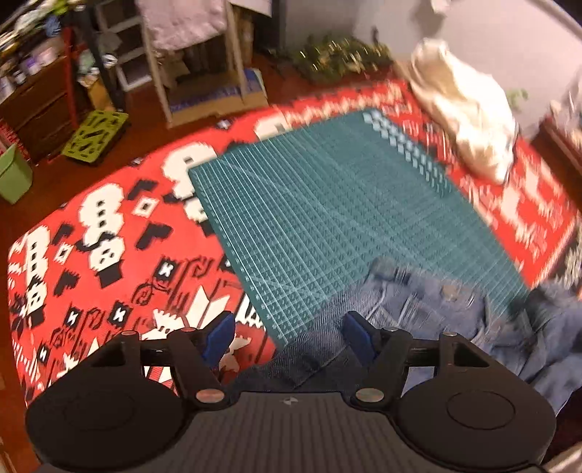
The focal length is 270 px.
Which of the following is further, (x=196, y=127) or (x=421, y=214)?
(x=196, y=127)

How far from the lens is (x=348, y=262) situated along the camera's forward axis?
26.5cm

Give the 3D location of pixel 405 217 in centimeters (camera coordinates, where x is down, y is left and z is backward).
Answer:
(-4.2, -13.1, -29.1)

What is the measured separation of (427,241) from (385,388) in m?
0.255

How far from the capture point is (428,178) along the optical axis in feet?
1.047

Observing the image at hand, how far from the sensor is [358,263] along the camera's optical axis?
0.265 meters

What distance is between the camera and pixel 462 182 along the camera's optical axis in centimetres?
32.3

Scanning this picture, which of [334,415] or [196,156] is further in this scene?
[196,156]

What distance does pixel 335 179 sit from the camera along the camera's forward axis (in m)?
0.308

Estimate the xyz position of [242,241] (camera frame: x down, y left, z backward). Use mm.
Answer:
(-14, 50, -270)

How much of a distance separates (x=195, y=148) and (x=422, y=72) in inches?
16.15

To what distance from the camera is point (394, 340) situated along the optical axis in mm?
92

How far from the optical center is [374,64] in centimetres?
127.5

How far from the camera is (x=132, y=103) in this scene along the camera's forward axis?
1.162 metres

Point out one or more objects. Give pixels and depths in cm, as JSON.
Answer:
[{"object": "gridded green cutting mat", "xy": [346, 218], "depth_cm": 28.6}, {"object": "cream garment", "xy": [469, 120], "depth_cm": 32.7}, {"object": "red blanket", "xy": [109, 233], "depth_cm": 26.9}]

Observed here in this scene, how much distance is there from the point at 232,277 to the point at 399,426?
222 millimetres

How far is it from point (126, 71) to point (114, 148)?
648 millimetres

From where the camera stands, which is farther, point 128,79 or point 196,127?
point 128,79
